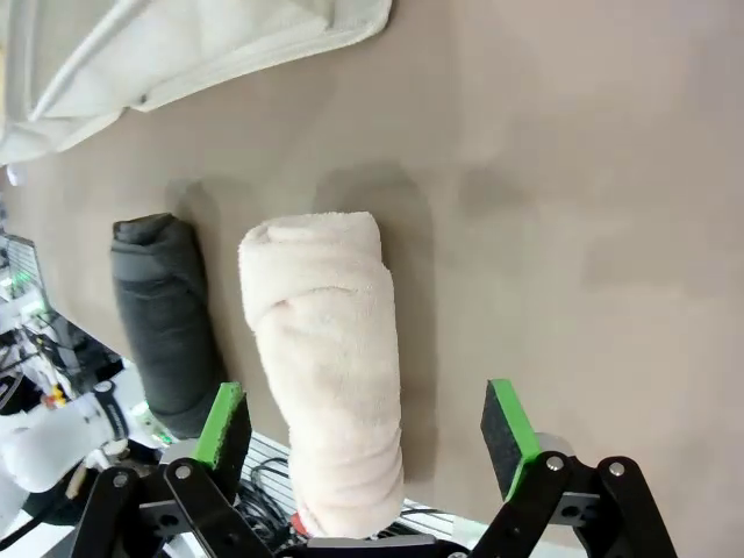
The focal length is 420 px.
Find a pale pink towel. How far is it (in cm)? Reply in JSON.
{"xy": [333, 349], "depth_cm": 20.2}
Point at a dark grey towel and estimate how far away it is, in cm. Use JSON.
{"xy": [162, 315], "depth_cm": 30.5}
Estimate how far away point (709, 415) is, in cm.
16.6
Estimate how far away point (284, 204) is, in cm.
27.4
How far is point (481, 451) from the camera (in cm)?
25.3
